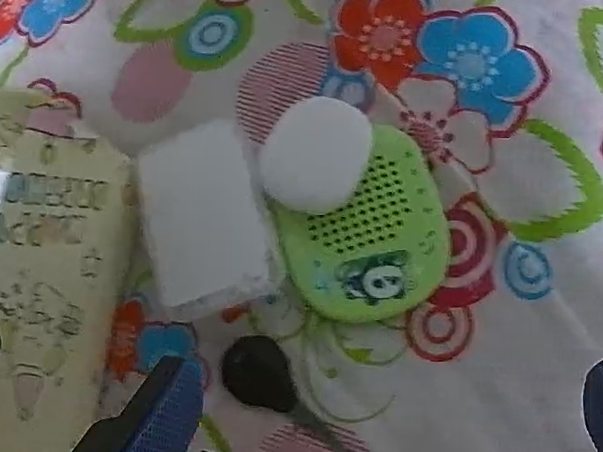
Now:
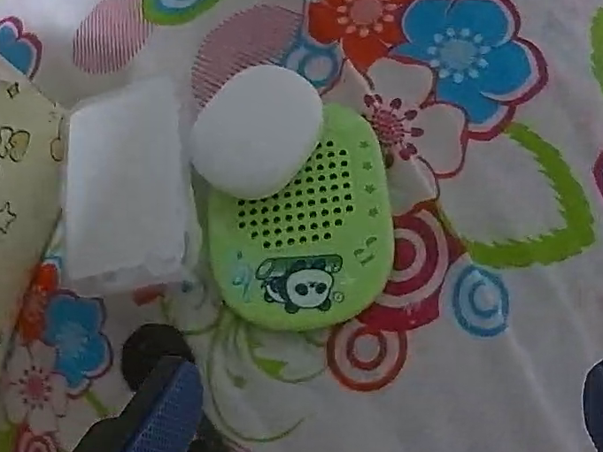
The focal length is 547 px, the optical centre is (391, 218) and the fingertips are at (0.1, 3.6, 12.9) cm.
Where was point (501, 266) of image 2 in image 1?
[539, 240]
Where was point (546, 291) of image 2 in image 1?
[579, 255]
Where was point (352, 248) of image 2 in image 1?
[416, 242]
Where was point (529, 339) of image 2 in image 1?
[572, 296]
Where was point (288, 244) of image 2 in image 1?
[359, 248]
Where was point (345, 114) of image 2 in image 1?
[387, 130]
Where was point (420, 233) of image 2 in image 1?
[467, 222]
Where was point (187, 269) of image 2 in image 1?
[274, 283]
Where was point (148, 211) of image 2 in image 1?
[233, 238]
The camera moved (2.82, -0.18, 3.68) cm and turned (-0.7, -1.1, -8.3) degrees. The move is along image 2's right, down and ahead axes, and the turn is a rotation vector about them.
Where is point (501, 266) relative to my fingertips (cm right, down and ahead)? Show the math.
Same point in image 1: (539, 240)
Lens distortion: small
Without the rotation = (539, 240) rotated by (0.7, 1.1, 8.3) degrees = (546, 255)
Shift in x = 546 − 501 = 45 px
Pixels from centre = 546 − 391 = 155 px
Depth = (focal length × move right − pixels from centre × move ahead) / shift = (547 × 2.82 − 155 × 3.68) / 45 = (1542.54 − 570.4) / 45 = 972.14 / 45 = 21.6 cm
Right of the camera = (x − centre x) × depth / focal length = (501 − 391) × 21.6 / 547 = 4.3 cm
Down from the camera = (y − centre y) × depth / focal length = (266 − 218) × 21.6 / 547 = 1.9 cm
From the fingertips = (right, down, depth) − fingertips = (4.3, 1.9, 21.6) − (0.1, 3.6, 12.9) = (4.2, -1.7, 8.7) cm
Between the fingers? no
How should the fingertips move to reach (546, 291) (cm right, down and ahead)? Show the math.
Same point in image 1: (579, 255)
Lens distortion: too large to triangulate
Estimated depth ≈ 20.3 cm
Right of the camera ≈ 6.0 cm
Down from the camera ≈ 2.8 cm
From the fingertips = (right, down, depth) − fingertips = (6.0, 2.8, 20.3) − (0.1, 3.6, 12.9) = (5.9, -0.8, 7.4) cm
Between the fingers? no
